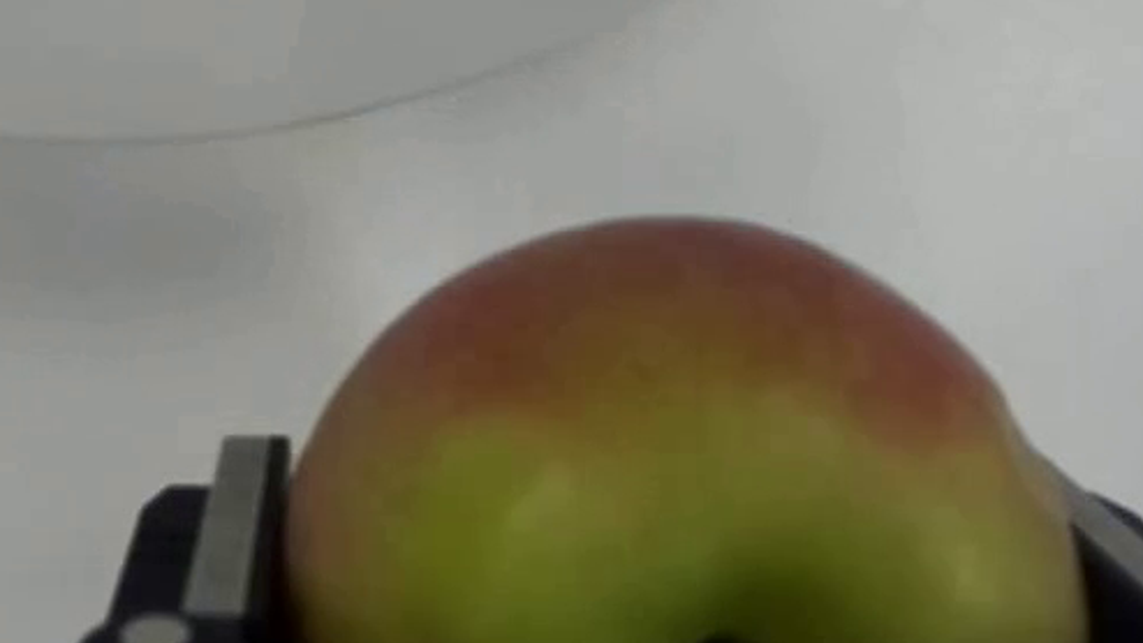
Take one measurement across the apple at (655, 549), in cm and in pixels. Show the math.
True size ≈ 6.1 cm
Edge pixels: (290, 549), (1074, 549)
Size in pixels = 1074 - 290 = 784 px
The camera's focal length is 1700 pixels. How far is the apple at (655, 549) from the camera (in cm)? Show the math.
Depth = focal length · true size / size in pixels = 1700 · 6.1 / 784 = 13.2 cm
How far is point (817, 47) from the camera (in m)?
0.224
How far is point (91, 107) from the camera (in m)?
0.203
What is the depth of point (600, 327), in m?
0.132
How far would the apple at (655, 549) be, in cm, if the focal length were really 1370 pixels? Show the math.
Depth = focal length · true size / size in pixels = 1370 · 6.1 / 784 = 10.7 cm
